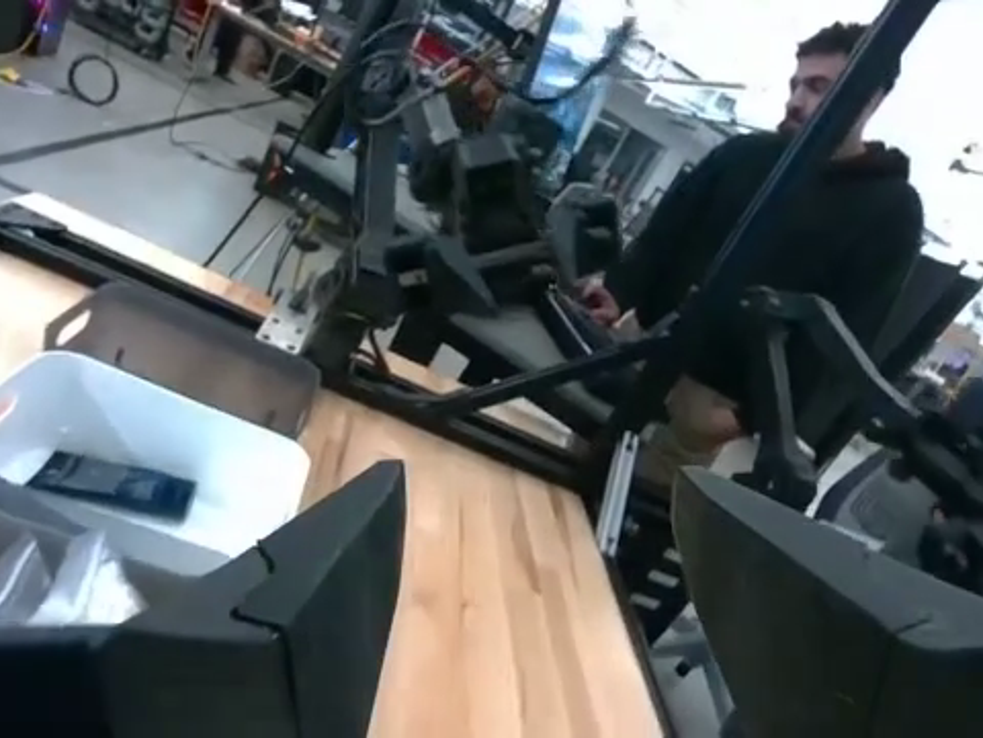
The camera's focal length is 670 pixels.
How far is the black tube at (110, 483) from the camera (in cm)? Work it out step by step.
True size ~ 10.1 cm
Edges: (44, 467), (189, 503)
Apparent size = sqrt((189 - 44)**2 + (503 - 467)**2) = 149 px
Distance from the camera = focal length * true size / apparent size = 670 * 10.1 / 149 = 45.4 cm
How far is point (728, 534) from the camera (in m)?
0.087
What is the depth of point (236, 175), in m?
3.903
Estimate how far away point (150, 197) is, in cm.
302.3
